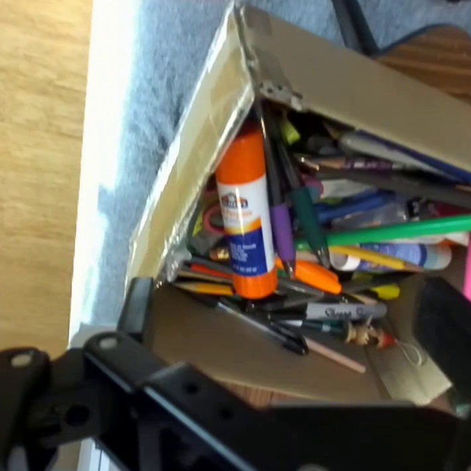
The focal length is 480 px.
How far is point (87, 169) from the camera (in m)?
1.01
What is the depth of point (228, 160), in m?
0.25
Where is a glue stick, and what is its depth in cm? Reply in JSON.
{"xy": [244, 211], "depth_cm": 26.1}
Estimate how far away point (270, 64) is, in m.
0.21
